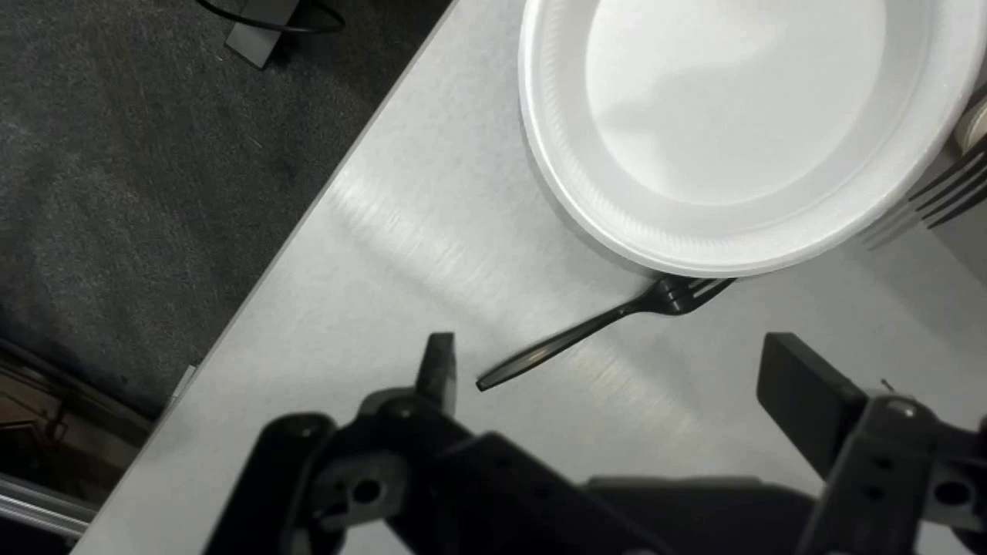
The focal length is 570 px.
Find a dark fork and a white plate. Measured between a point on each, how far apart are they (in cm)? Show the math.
Dark fork: pixel (676, 295), depth ~ 34.2 cm
White plate: pixel (738, 120), depth ~ 30.7 cm
Gap in the image plane ~ 9.9 cm
Depth gap = 34.2 - 30.7 = 3.5 cm
Total distance = sqrt(gap in the image plane**2 + depth gap**2) = sqrt(9.9**2 + 3.5**2) = 10.5 cm
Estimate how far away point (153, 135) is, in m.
1.070
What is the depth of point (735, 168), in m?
0.316
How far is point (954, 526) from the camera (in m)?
0.116
